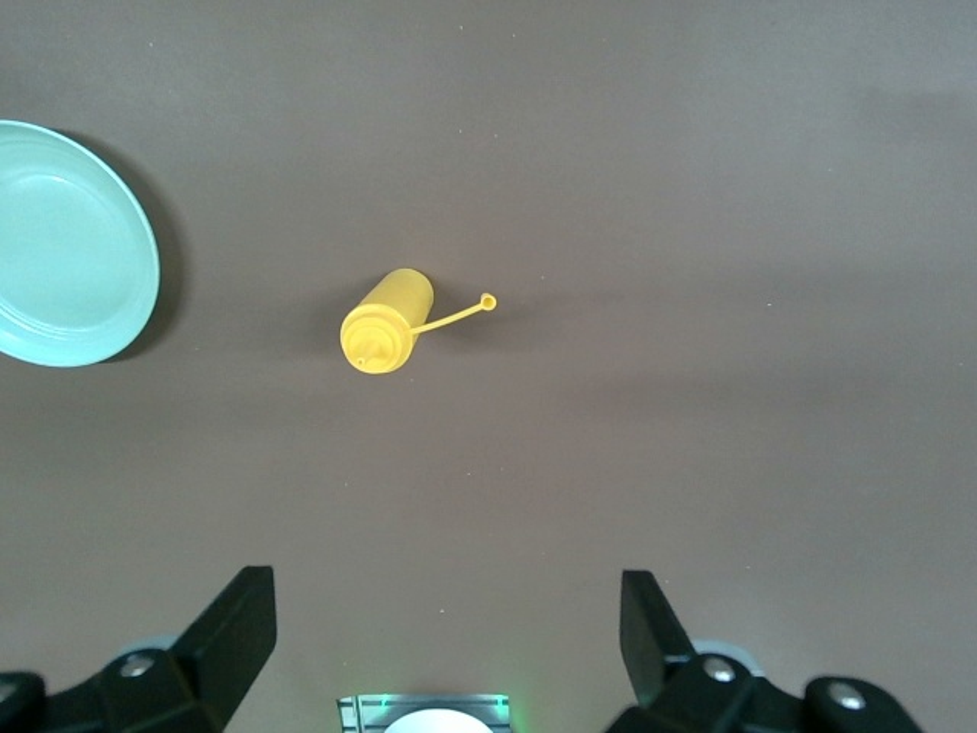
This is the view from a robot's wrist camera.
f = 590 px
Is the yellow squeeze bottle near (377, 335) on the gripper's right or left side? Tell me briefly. Confirmed: left.
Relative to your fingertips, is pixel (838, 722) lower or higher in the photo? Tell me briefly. Pixel (838, 722) is lower in the photo.
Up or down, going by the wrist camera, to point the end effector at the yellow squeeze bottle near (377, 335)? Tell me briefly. It's up.
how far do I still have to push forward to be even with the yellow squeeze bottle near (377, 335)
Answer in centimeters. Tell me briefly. About 21.8 centimeters.
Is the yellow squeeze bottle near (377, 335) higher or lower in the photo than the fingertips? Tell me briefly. The yellow squeeze bottle near (377, 335) is higher in the photo.
